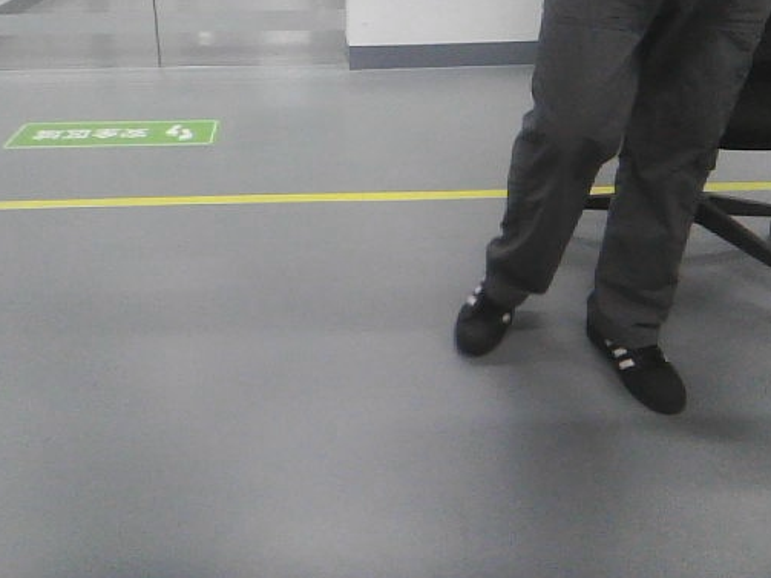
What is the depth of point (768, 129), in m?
1.475
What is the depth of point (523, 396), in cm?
145.4
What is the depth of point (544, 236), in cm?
138.4
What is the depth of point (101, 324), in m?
1.693
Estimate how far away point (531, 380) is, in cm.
149.8
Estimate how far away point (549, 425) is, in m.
1.388
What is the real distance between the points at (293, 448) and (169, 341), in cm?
42.9
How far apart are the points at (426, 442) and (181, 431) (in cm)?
45.0
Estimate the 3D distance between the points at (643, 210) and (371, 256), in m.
0.721
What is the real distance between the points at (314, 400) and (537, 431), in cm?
41.6
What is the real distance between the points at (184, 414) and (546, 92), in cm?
87.4
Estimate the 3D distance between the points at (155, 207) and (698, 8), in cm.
155.4
